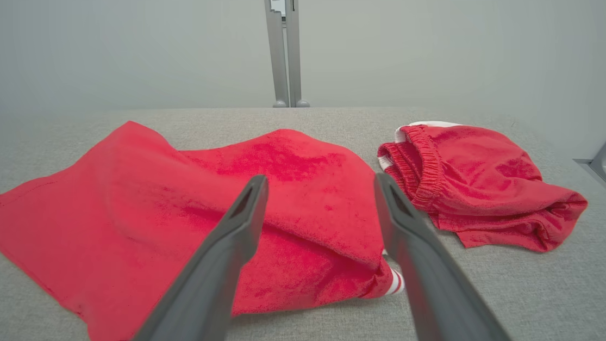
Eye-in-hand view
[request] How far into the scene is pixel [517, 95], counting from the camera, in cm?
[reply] 70 centimetres.
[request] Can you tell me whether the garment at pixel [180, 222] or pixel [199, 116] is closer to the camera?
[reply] The garment at pixel [180, 222].
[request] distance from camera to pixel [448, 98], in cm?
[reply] 73 centimetres.
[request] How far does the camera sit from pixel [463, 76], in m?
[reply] 0.69 metres.
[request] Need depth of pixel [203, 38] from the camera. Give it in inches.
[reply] 26 inches.
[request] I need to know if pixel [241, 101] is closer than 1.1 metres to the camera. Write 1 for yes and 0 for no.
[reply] 1
